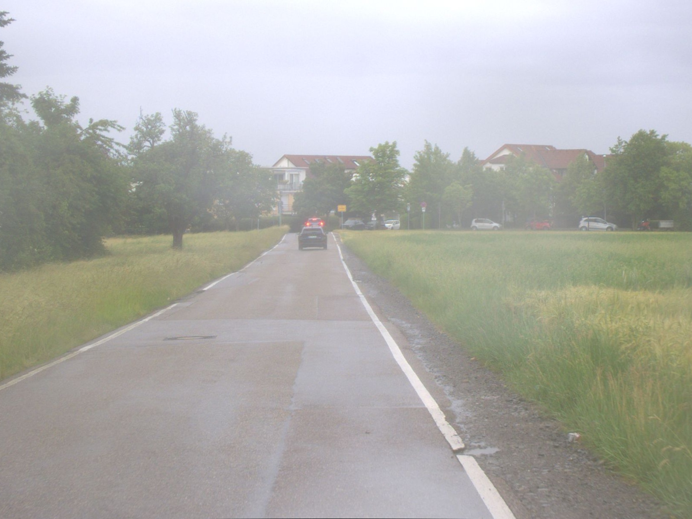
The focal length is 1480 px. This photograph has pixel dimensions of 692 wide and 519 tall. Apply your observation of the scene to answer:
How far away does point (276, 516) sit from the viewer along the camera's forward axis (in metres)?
7.96

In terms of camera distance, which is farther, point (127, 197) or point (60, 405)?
point (127, 197)

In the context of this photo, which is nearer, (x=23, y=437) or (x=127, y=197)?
(x=23, y=437)

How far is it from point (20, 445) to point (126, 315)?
1647cm

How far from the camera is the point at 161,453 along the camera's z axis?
10.3m

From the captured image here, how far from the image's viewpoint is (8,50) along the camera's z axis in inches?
2244

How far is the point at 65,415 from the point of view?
12630mm

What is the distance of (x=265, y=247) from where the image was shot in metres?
72.7

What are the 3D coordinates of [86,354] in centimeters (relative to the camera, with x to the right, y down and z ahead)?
(-338, 124, 1930)

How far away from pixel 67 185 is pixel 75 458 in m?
59.0

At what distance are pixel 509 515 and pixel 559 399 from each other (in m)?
4.18

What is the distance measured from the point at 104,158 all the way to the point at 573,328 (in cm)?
5808

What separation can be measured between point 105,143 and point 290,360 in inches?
2175

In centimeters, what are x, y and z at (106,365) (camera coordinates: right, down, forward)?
(-287, 126, 1779)

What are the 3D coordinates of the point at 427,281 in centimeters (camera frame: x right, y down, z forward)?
(190, 51, 3481)

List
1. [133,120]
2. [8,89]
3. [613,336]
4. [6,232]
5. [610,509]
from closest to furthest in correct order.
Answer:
[610,509]
[613,336]
[6,232]
[8,89]
[133,120]

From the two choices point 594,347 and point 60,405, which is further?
point 60,405

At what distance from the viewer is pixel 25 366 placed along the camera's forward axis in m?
18.5

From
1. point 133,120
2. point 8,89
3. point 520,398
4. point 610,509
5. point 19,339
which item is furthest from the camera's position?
point 133,120

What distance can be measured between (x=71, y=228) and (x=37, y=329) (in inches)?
1921

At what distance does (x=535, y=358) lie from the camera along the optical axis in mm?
15127

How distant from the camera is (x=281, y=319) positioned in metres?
25.1

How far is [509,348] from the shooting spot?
1635cm
